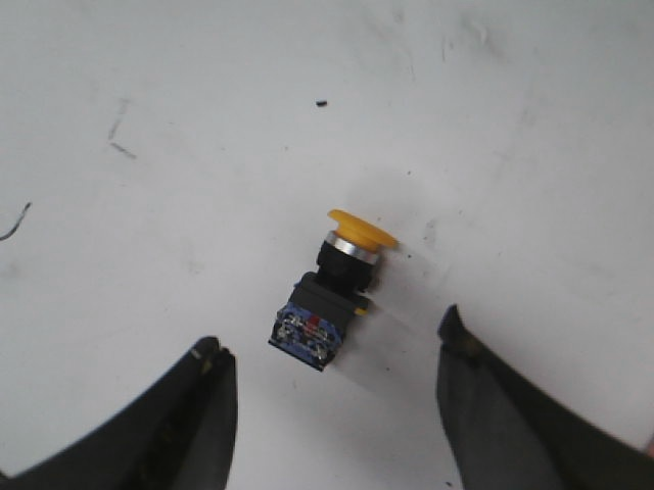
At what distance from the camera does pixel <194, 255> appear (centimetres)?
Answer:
28.6
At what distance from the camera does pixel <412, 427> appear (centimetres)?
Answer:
27.5
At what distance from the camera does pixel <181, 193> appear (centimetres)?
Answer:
28.6
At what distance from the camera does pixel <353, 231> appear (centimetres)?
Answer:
24.6
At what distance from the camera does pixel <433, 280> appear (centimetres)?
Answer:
27.4
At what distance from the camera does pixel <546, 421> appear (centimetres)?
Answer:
7.5
